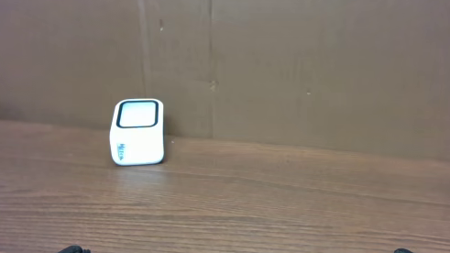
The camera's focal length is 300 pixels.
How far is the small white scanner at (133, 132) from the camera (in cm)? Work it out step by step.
True span: about 8.8 cm
Edges: (110, 132), (162, 132)
Apparent span = 162 - 110 = 52 px
Distance from the camera = focal length * true span / apparent span = 300 * 8.8 / 52 = 50.8 cm
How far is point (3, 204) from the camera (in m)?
0.416
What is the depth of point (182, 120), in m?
0.651
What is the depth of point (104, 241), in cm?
35.7
